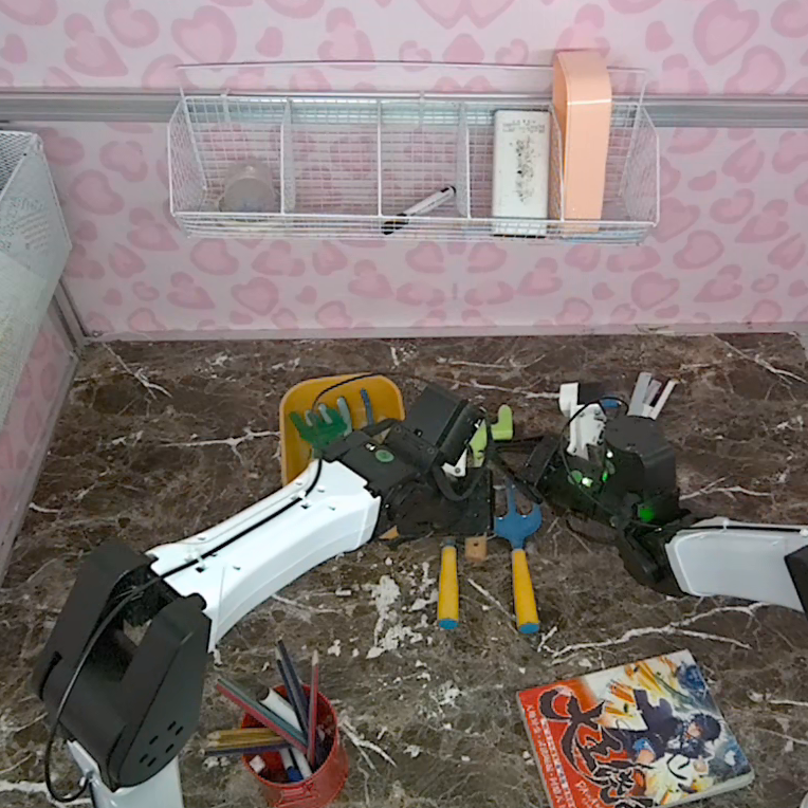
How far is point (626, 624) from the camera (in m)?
0.93
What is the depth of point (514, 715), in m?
0.86
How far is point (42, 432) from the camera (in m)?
1.18
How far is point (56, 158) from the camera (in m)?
1.04
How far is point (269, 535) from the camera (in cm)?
54.5
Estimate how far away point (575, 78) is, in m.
0.84
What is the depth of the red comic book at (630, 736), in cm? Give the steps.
Actual size ~ 22.0 cm
Opposite edges: (534, 764), (727, 708)
Size in the image = sqrt((727 - 534)**2 + (764 - 708)**2) = 201 px
Focal length ~ 790 px
Depth = focal length * actual size / size in the image = 790 * 22.0 / 201 = 86.5 cm
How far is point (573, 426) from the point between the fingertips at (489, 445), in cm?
10.7
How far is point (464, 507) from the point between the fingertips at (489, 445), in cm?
15.3
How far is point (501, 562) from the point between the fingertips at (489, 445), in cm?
16.2
